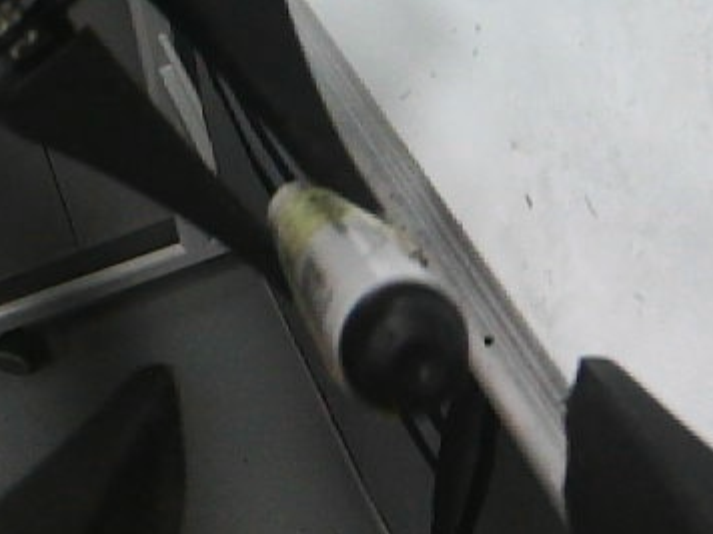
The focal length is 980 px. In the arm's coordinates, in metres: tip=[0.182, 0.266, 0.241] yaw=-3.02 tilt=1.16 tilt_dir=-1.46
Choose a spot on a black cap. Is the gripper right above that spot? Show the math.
Black cap: pixel (395, 335)
Going straight down, the gripper lands at: (390, 435)
Gap right in the picture ≈ 0.001 m
Gap up in the picture ≈ 0.008 m
Picture right, in the arm's axes = (cos(yaw), sin(yaw)) = (cos(-3.02), sin(-3.02)) = (-0.993, -0.121)
Picture up, in the arm's axes = (-sin(yaw), cos(yaw)) = (0.121, -0.993)
Move = gap right * picture right + gap up * picture up = 0.001 * (-0.993, -0.121) + 0.008 * (0.121, -0.993) = (0.000, -0.008) m
Target = tip + move = (0.182, 0.266) + (0.000, -0.008) = (0.182, 0.258) m
Length of the move = sqrt(0.000^2 + (-0.008)^2) = 0.008 m
Lined up (within 0.02 m)? 0.008 < 0.02, so yes
